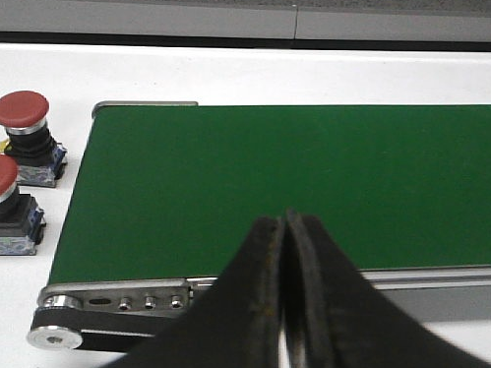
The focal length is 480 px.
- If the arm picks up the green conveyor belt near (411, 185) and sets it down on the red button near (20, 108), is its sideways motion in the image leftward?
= yes
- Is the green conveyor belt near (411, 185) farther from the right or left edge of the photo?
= left
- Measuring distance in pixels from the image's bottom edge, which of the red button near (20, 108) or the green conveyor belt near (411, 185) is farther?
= the red button
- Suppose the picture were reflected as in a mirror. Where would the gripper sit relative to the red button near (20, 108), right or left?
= left
